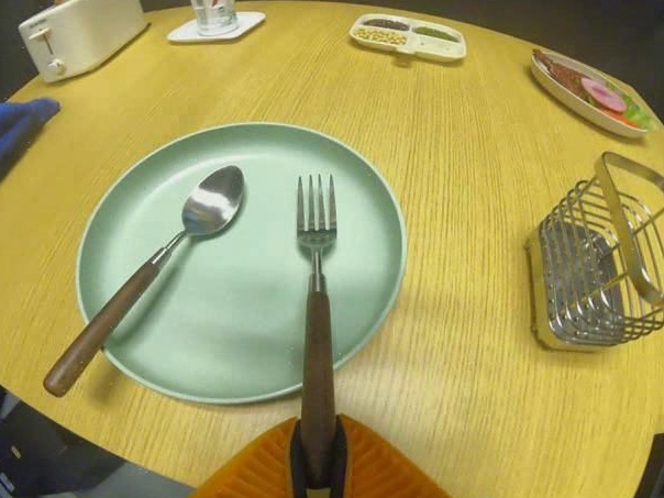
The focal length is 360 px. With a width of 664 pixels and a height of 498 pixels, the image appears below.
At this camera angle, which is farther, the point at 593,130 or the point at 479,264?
the point at 593,130

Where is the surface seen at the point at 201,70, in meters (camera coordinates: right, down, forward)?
(-0.148, -0.246, 0.358)

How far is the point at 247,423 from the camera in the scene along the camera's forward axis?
0.168m

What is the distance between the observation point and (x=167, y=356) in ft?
0.578

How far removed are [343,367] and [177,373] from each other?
0.297 ft

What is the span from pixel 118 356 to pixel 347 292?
13.5 centimetres

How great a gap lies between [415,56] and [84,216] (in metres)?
0.414

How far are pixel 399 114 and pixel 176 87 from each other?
243 millimetres

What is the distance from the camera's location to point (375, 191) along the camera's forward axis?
0.744 ft

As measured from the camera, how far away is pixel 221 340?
18.5 centimetres

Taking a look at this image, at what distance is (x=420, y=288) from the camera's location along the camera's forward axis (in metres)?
0.212

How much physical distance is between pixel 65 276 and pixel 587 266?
0.333 meters

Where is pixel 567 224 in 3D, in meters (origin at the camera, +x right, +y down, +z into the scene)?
(0.145, -0.020, 0.187)

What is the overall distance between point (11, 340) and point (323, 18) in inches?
24.03

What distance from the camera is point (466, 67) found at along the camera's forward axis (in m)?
0.380

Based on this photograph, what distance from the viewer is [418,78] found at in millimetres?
352

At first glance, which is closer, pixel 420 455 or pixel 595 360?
pixel 420 455

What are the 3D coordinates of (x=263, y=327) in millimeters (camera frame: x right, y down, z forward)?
(-38, 49, 191)

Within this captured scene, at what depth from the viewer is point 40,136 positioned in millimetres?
304

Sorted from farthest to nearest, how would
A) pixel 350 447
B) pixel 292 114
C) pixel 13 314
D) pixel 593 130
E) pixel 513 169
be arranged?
pixel 593 130
pixel 292 114
pixel 513 169
pixel 13 314
pixel 350 447

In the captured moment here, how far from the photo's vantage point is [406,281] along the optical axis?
0.214 meters

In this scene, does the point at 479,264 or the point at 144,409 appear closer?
the point at 144,409

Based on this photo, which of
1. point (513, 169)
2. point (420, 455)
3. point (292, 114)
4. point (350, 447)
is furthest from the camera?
point (292, 114)
